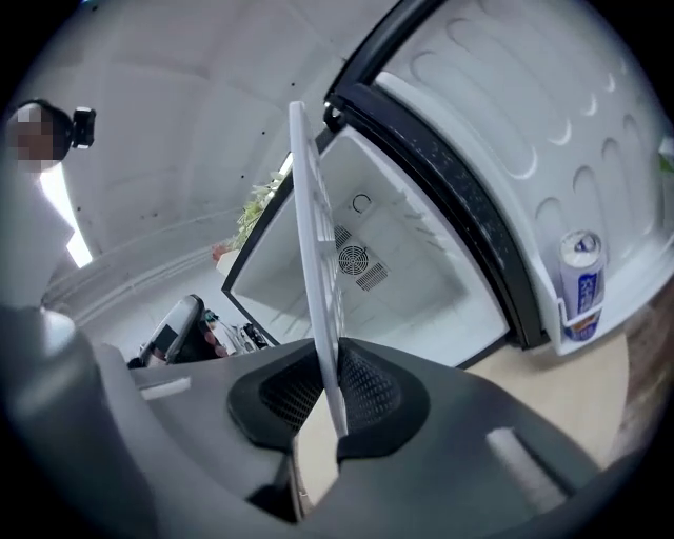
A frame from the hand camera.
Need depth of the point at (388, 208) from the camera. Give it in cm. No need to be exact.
38

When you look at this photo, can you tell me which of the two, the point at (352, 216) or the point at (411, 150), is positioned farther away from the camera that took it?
point at (352, 216)

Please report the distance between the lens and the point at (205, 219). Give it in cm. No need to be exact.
289

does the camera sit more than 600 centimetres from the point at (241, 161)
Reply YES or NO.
NO

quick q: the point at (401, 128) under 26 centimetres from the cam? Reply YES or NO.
YES

